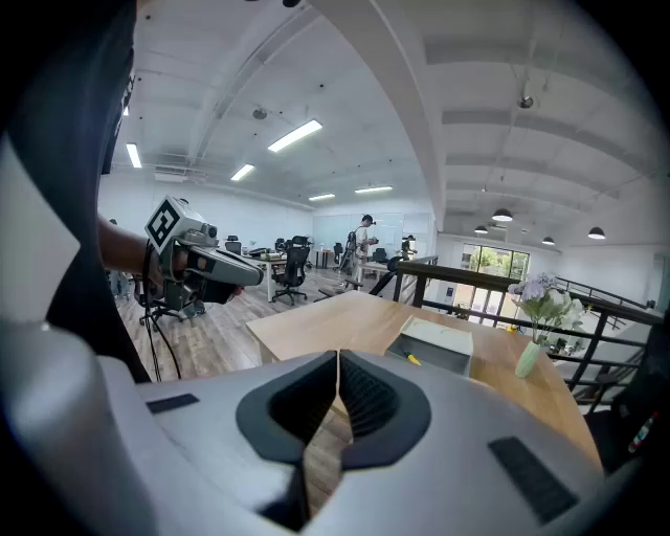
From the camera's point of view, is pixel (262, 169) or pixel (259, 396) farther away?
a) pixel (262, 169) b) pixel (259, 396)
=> a
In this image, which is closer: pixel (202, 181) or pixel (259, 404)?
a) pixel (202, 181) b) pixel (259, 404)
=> b
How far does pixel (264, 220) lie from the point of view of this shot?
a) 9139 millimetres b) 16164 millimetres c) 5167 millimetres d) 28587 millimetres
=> c
